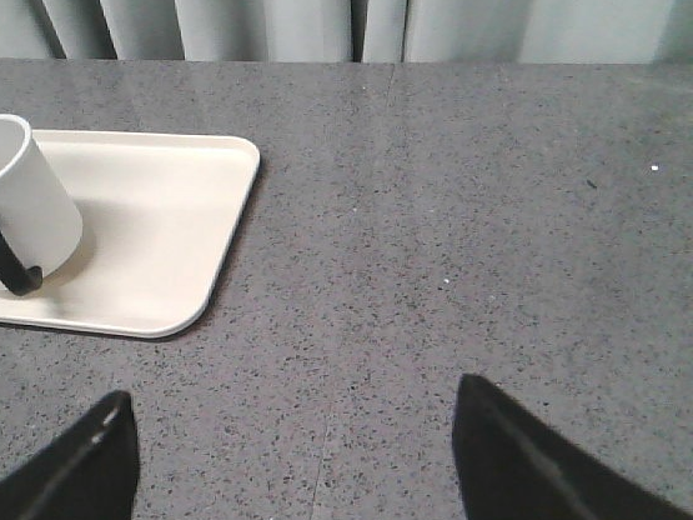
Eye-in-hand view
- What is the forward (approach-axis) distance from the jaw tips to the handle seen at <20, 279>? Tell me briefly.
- 24.7 cm more.
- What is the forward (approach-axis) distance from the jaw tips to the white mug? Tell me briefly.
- 26.8 cm more.
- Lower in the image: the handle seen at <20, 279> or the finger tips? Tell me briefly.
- The finger tips are lower in the image.
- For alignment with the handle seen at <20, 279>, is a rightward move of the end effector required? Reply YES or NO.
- NO
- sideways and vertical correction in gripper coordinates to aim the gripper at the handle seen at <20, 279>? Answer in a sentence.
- The gripper should go 16.8 cm to the left and 7.0 cm down.
